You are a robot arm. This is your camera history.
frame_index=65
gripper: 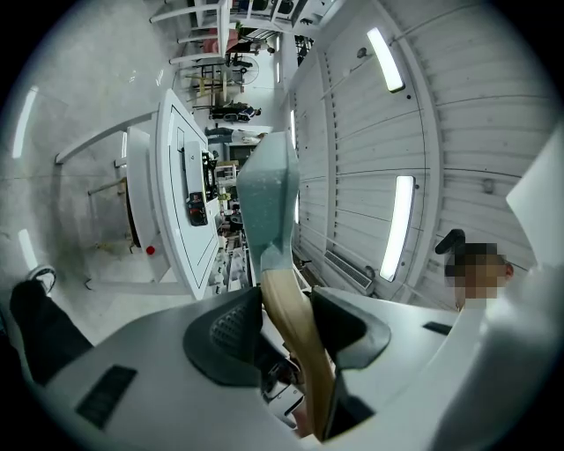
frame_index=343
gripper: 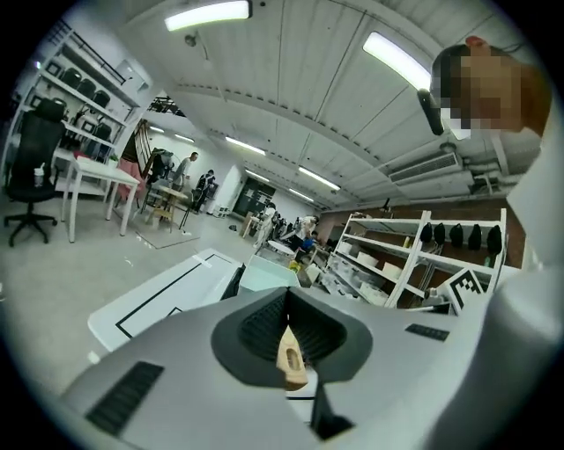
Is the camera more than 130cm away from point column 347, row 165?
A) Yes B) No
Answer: A)
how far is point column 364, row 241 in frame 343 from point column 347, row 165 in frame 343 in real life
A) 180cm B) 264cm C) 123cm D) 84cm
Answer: A)
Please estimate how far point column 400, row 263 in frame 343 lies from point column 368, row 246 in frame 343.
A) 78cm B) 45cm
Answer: A)
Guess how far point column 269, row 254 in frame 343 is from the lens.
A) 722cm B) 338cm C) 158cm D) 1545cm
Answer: C)
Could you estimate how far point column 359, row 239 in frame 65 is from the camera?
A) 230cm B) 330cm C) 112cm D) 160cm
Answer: A)
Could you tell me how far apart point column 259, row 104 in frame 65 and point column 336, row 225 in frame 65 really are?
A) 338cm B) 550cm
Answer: B)
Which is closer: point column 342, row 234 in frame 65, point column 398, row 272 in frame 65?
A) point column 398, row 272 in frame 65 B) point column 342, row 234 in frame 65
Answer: A)
